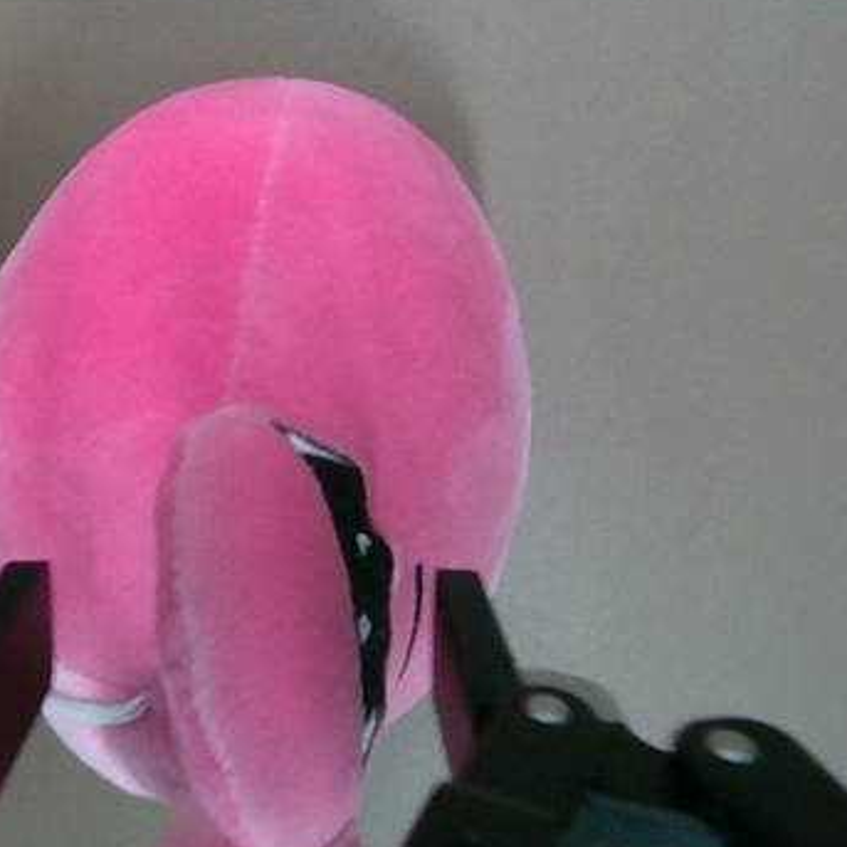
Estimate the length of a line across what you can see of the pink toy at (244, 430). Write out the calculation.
Real size ≈ 15.6 cm
Endpoints: (90, 764), (391, 112)
Size in pixels = √((391 - 90)² + (764 - 112)²) = 718 px
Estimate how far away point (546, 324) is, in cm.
28.4
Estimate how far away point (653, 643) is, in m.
0.313
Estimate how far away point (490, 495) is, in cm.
20.6
